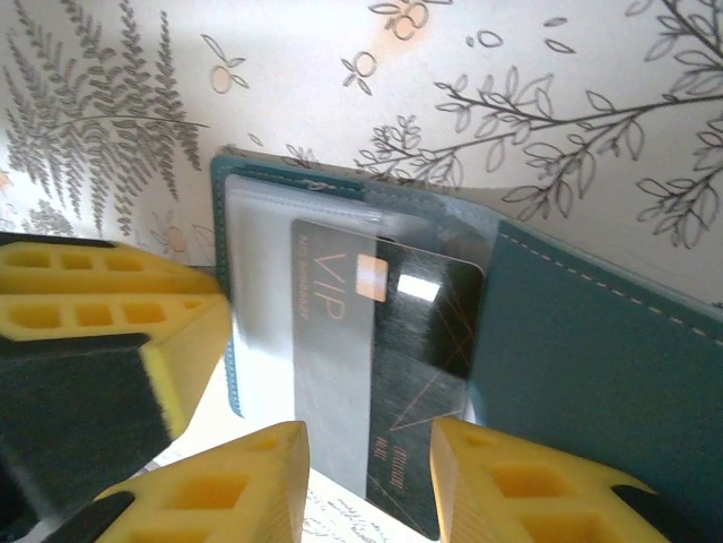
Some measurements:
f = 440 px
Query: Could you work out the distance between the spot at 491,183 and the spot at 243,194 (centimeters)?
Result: 7.7 centimeters
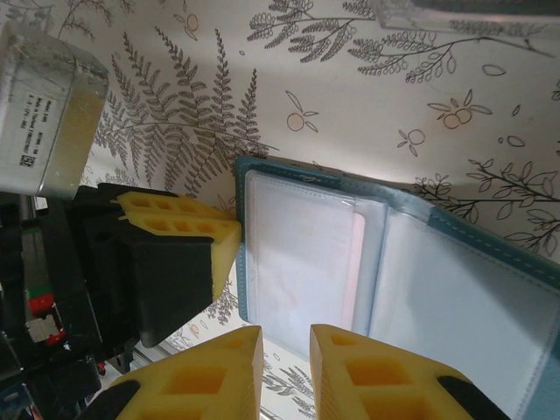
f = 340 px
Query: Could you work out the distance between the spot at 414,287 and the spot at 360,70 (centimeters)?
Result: 9.1 centimeters
